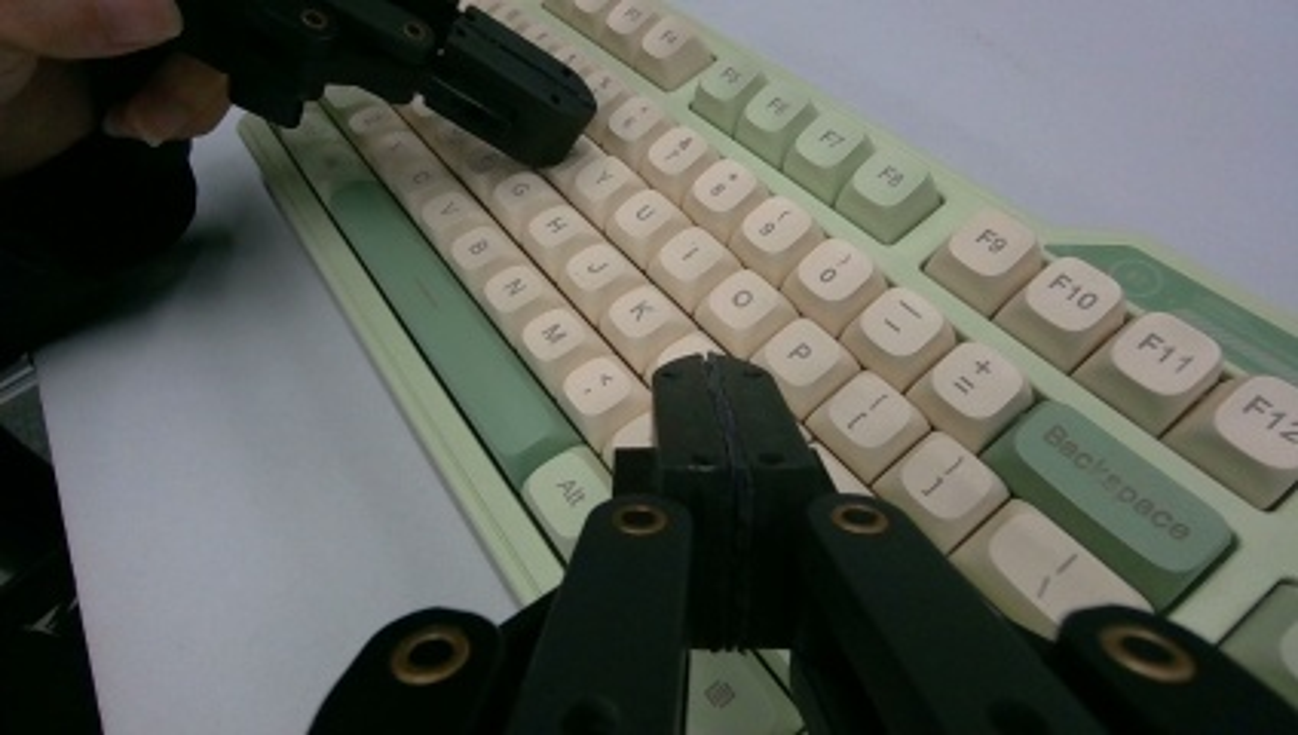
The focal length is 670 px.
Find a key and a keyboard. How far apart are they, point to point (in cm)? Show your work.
Key: pixel (1238, 433), depth ≈ 11.4 cm
Keyboard: pixel (1039, 384), depth ≈ 13.1 cm
Difference in the image plane ≈ 2.5 cm
Depth difference = 13.1 - 11.4 = 1.7 cm
Total distance = √(difference in the image plane² + depth difference²) = √(2.5² + 1.7²) = 3.0 cm
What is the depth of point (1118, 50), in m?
0.221
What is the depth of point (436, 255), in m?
0.182
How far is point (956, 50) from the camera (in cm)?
23.4
